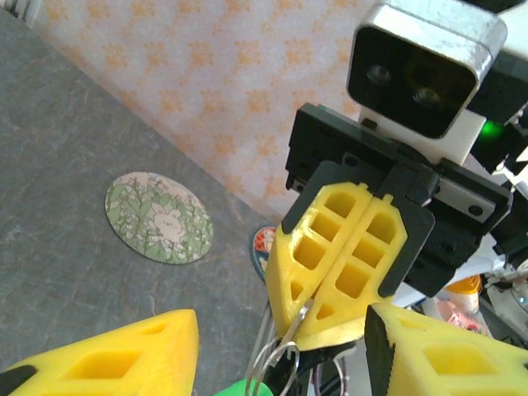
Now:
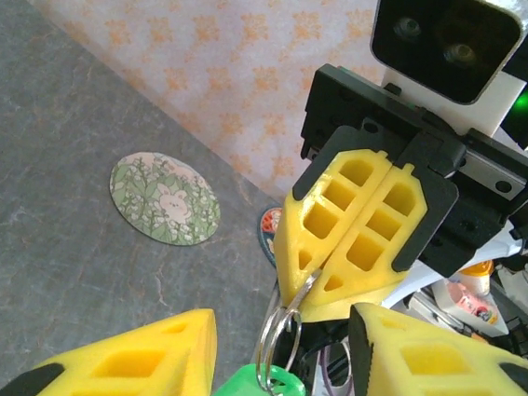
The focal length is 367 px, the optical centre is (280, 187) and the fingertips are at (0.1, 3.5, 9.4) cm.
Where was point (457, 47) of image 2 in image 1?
[424, 91]
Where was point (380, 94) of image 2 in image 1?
[357, 130]
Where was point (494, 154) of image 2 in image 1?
[464, 181]
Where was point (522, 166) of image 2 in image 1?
[490, 191]
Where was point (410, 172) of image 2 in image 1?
[389, 202]
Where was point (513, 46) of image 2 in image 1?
[471, 91]
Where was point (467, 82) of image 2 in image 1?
[434, 119]
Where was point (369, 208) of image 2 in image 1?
[354, 238]
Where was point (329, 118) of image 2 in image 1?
[312, 153]
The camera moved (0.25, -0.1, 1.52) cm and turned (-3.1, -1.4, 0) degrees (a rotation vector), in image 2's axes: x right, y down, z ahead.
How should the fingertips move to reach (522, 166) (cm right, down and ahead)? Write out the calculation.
Same point in image 1: (490, 191)
Lens distortion: small, but there's too little parallax to triangulate reliably
Depth ~ 14.4 cm
Right of the camera = (x - centre x) * depth / focal length = (522 - 280) * 14.4 / 367 = 9.5 cm
Down from the camera = (y - centre y) * depth / focal length = (166 - 187) * 14.4 / 367 = -0.8 cm
From the fingertips = (right, down, depth) - fingertips = (9.5, -0.8, 14.4) - (0.1, 3.5, 9.4) = (9.4, -4.3, 5.0) cm
If I closed now, would that point be between the fingertips? no
